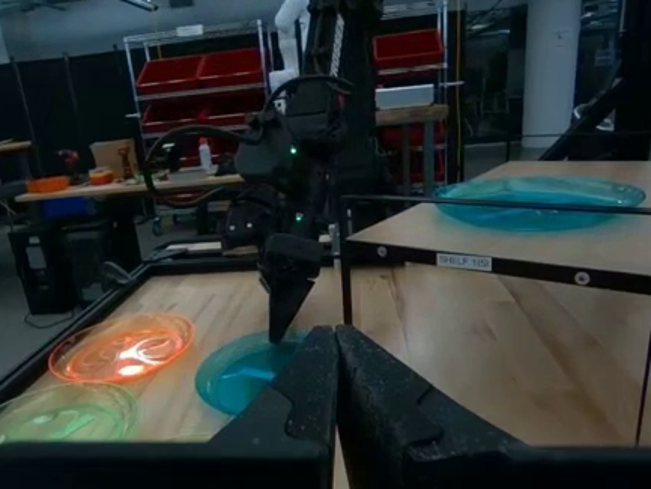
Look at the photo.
<question>What forward distance along the tool axis separates the fingertips from the blue plate at 575,190 in meters? Digits only.</question>
<answer>0.279</answer>
<question>Lateral offset direction of the blue plate at 575,190 relative to the TCP: left or right?</question>
<answer>right</answer>
